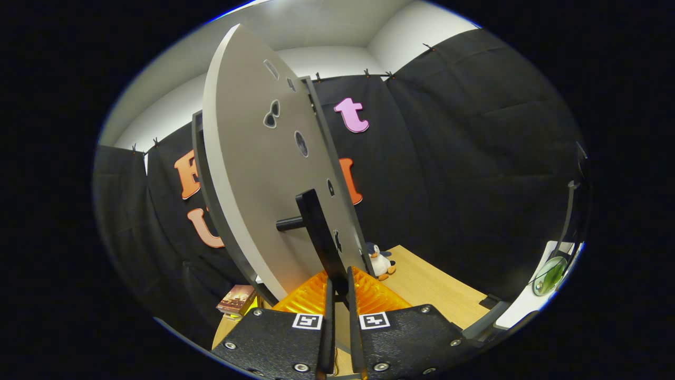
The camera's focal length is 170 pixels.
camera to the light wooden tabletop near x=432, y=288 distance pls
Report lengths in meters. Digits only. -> 0.56
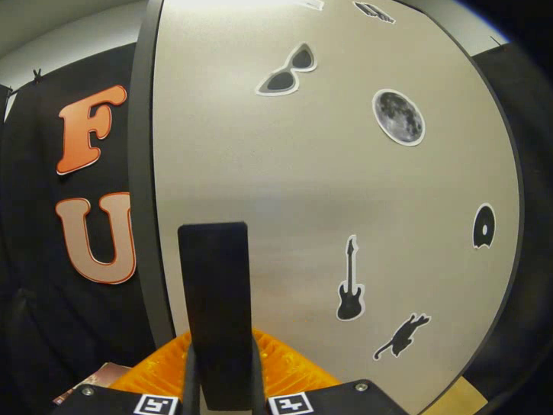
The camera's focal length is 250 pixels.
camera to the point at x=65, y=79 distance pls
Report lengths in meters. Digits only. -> 0.54
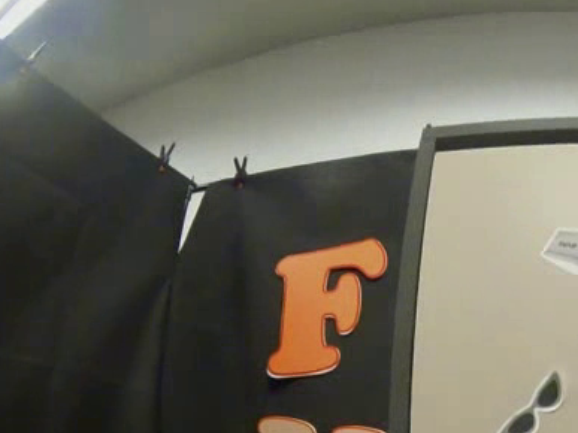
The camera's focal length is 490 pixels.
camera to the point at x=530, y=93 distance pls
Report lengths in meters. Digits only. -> 1.34
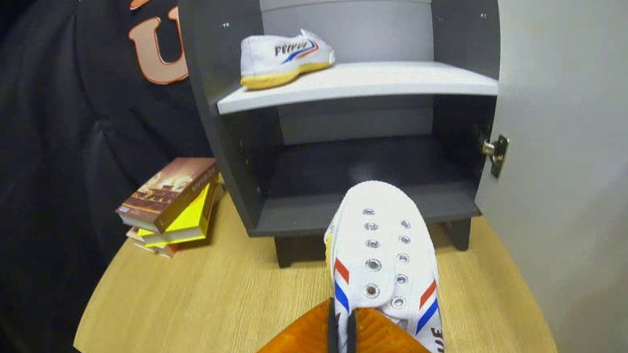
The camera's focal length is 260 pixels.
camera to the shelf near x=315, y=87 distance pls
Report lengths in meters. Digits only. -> 0.27
